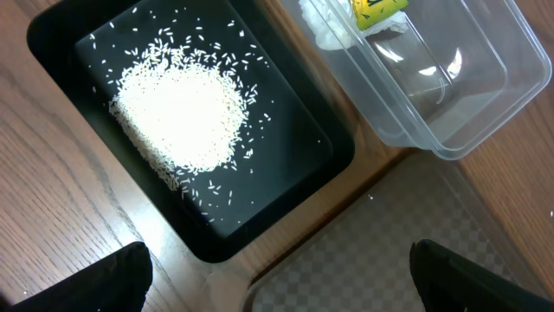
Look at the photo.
Question: Tapping the yellow-green wrapper on its left edge sends it which way, away from the centre or toward the centre of the image?
Answer: away from the centre

Question: With pixel columns counted from the left edge, is the yellow-green wrapper's column minus the centre column positive or negative?
Answer: positive

